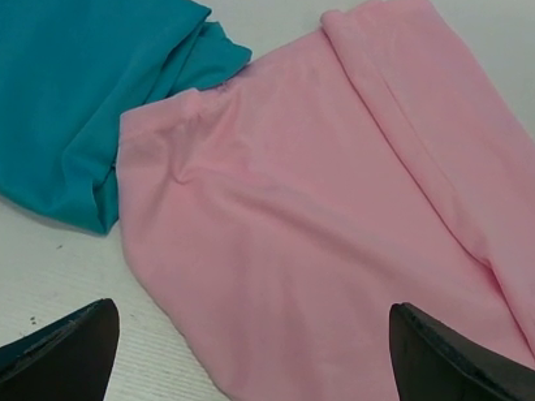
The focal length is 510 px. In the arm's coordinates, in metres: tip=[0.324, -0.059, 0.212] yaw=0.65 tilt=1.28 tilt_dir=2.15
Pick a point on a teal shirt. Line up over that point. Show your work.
Teal shirt: at (16, 64)
Going straight down, the gripper lands at: (200, 390)
Error right in the image: about -0.143 m
Error up in the image: about 0.209 m
Image right, in the arm's axes = (cos(yaw), sin(yaw)) = (cos(0.65), sin(0.65)) = (0.796, 0.605)
Image up, in the arm's axes = (-sin(yaw), cos(yaw)) = (-0.605, 0.796)
Move = error right * image right + error up * image up = -0.143 * (0.796, 0.605) + 0.209 * (-0.605, 0.796) = (-0.240, 0.080) m
Goal = tip + move = (0.324, -0.059) + (-0.240, 0.080) = (0.084, 0.021) m
Length of the move = sqrt((-0.240)^2 + 0.080^2) = 0.253 m
Already lined up (within 0.02 m)? 0.253 >= 0.02, so no
